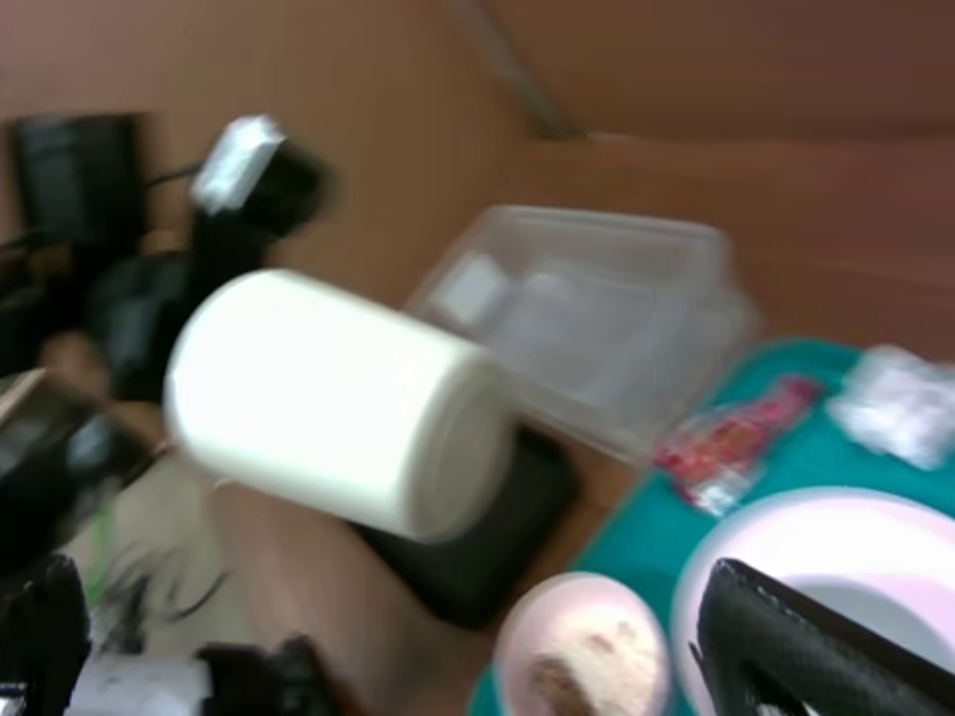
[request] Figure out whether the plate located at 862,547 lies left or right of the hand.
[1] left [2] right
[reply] [2] right
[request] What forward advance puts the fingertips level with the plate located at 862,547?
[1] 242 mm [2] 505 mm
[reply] [1] 242 mm
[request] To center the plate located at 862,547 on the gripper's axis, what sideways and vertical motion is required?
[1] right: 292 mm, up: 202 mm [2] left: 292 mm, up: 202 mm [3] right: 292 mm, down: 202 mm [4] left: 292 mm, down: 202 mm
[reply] [3] right: 292 mm, down: 202 mm
